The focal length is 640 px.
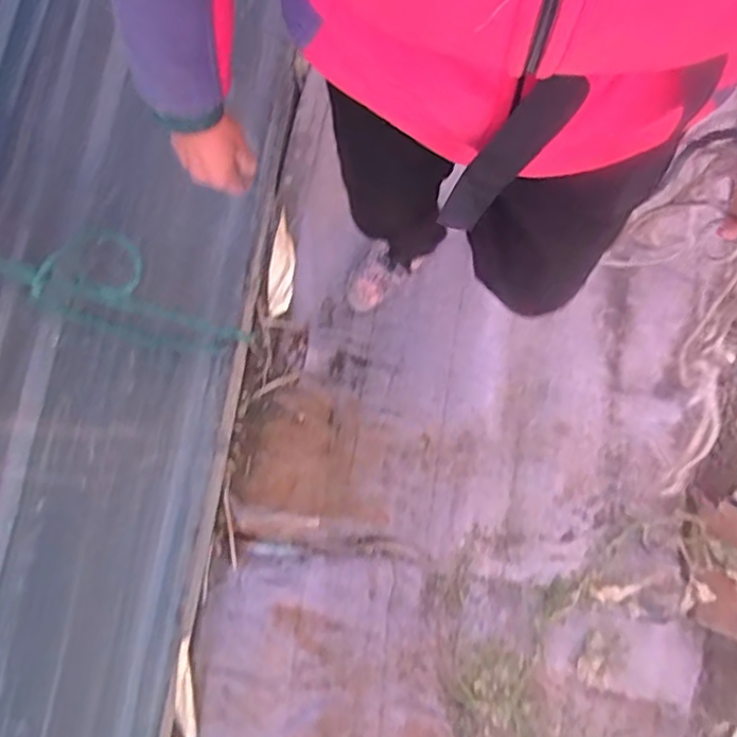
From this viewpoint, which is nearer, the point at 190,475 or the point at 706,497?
the point at 190,475

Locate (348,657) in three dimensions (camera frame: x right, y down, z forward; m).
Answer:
(-0.040, 0.504, 1.165)

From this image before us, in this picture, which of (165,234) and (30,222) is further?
(165,234)

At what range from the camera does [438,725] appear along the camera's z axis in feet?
3.809

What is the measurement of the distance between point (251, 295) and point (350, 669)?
0.684 m

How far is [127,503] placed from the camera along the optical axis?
1.006 m

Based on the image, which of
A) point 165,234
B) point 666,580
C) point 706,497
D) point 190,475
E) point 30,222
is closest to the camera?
point 30,222

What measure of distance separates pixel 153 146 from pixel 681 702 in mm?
1340

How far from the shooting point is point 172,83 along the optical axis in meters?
0.472

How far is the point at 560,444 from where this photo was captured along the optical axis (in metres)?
1.236

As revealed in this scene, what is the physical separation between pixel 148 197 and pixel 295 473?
1.775ft

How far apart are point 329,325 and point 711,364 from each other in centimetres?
63.7

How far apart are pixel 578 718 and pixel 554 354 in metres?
0.642

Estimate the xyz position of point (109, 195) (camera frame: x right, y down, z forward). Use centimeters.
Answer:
(-36.5, -24.5, 86.7)

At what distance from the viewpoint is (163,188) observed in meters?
0.969

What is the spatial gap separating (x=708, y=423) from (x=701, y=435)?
0.98 inches

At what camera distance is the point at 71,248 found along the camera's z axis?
0.826m

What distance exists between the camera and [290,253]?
118.1cm

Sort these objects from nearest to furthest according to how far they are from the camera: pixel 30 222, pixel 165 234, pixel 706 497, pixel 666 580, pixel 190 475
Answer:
pixel 30 222 < pixel 165 234 < pixel 190 475 < pixel 666 580 < pixel 706 497

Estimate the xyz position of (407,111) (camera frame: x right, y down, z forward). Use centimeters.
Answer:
(3.0, -20.5, 50.0)

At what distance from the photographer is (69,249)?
2.693ft

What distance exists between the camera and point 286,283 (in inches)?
46.51

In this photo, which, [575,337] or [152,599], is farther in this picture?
[575,337]
